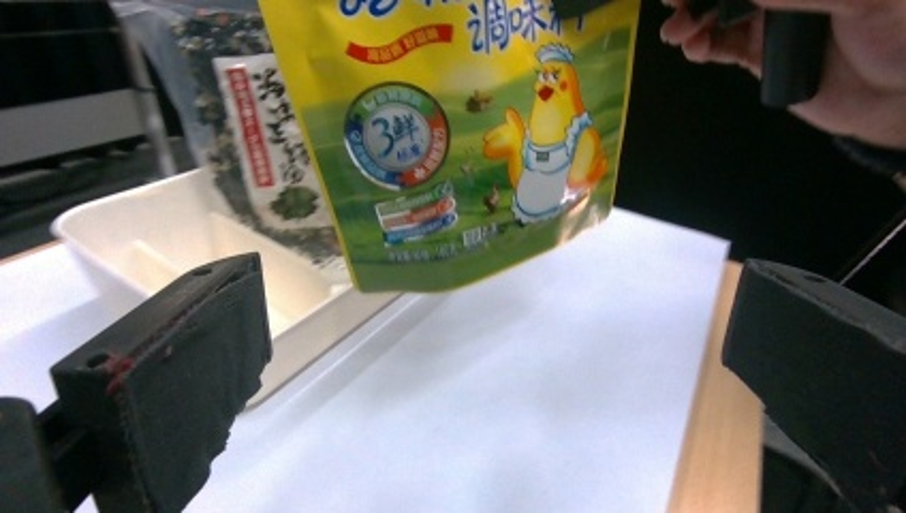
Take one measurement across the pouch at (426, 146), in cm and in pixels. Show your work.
Actual size ≈ 15.7 cm
Opposite edges: (306, 146), (620, 146)
Size in the image = 620 - 306 = 314 px
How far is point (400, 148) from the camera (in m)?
0.204
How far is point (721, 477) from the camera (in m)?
0.270
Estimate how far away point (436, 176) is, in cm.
21.3
